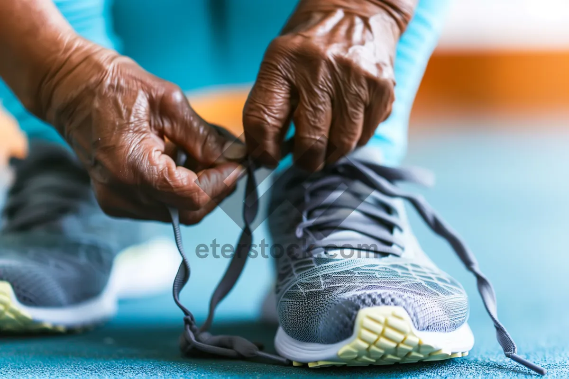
Q: Find the distance between the white midsole located at (331, 350) and the camera. Measure in cm.
A: 42.8 centimetres
